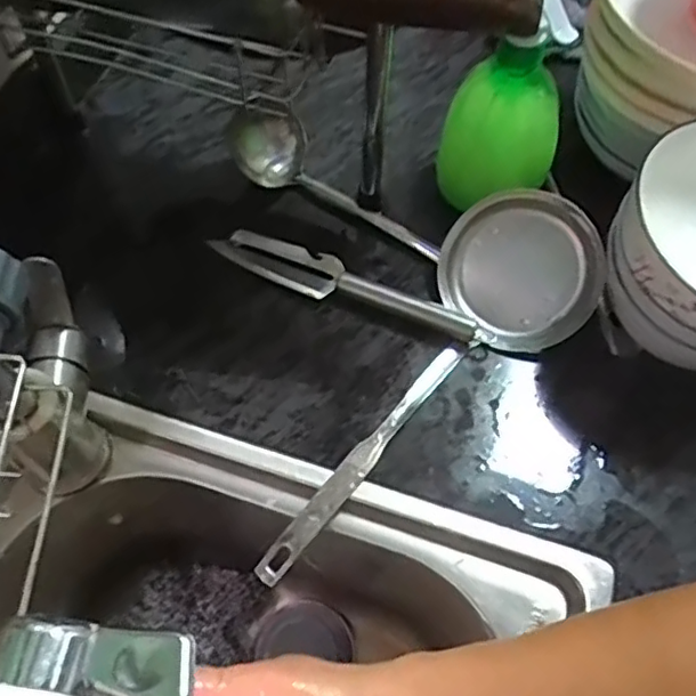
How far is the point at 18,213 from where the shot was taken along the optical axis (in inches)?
22.82

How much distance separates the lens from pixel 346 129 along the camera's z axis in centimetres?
60.9

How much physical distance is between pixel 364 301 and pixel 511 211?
12.3 centimetres

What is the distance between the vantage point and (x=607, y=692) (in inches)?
12.25

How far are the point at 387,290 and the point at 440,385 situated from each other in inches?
3.14

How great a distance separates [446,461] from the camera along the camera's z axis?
0.461m

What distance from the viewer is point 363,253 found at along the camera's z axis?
0.548 metres

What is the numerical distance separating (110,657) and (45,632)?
0.056 ft

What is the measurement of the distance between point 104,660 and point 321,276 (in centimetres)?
37.8

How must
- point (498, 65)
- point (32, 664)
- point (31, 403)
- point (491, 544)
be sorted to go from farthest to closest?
point (498, 65) > point (491, 544) > point (31, 403) > point (32, 664)

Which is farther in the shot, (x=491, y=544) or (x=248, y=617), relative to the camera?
(x=248, y=617)

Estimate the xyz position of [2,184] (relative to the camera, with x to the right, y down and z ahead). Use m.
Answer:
(-0.282, -0.134, 0.566)

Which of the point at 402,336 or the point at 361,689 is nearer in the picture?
the point at 361,689

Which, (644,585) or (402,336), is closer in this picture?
(644,585)

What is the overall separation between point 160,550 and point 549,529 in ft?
1.044

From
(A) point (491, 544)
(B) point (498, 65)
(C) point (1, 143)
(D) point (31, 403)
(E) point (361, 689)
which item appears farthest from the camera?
(C) point (1, 143)

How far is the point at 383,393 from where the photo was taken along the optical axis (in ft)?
1.566

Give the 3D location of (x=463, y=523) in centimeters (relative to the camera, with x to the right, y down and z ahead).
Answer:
(7.3, 11.1, 43.9)

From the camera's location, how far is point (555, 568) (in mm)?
424

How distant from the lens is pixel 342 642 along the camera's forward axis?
22.37 inches

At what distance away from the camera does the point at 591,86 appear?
0.541m

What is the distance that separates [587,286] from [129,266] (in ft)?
1.190

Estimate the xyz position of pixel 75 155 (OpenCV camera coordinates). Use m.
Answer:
(-0.229, -0.162, 0.584)
